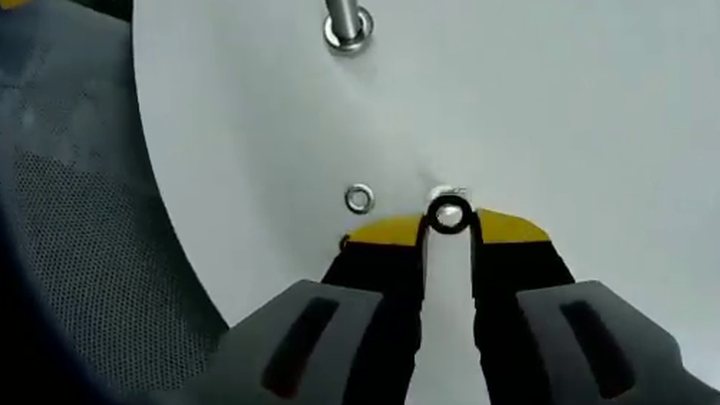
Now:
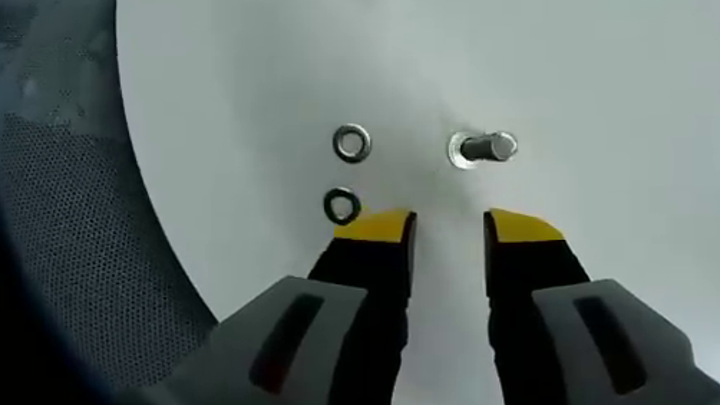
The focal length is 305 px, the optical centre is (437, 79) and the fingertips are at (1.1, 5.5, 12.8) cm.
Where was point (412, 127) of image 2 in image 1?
[406, 185]
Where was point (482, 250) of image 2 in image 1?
[469, 252]
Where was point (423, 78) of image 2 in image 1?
[414, 147]
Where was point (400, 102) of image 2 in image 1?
[396, 167]
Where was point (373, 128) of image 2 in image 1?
[375, 186]
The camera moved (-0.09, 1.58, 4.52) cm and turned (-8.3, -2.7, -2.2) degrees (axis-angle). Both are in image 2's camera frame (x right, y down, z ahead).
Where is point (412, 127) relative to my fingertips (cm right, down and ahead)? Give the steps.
Same point in image 1: (406, 185)
Lens distortion: small
Corrected for the turn = (406, 185) rotated by (8.3, 2.7, 2.2) degrees = (418, 136)
Parallax in y = 136 - 127 = 9 px, too small to triangulate
Depth by eye ≈ 14.5 cm
Right of the camera = (x - centre x) * depth / focal length = (412 - 437) * 14.5 / 305 = -1.2 cm
Down from the camera = (y - centre y) * depth / focal length = (127 - 79) * 14.5 / 305 = 2.3 cm
From the fingertips = (right, down, depth) - fingertips = (-1.2, 2.3, 14.5) - (1.1, 5.5, 12.8) = (-2.3, -3.2, 1.7) cm
Between the fingers? no
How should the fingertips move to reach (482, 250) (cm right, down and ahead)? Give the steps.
Same point in image 1: (469, 252)
Lens distortion: too large to triangulate
Depth by eye ≈ 13.4 cm
Right of the camera ≈ 2.3 cm
Down from the camera ≈ 8.6 cm
From the fingertips = (right, down, depth) - fingertips = (2.3, 8.6, 13.4) - (1.1, 5.5, 12.8) = (1.2, 3.1, 0.6) cm
Between the fingers? no
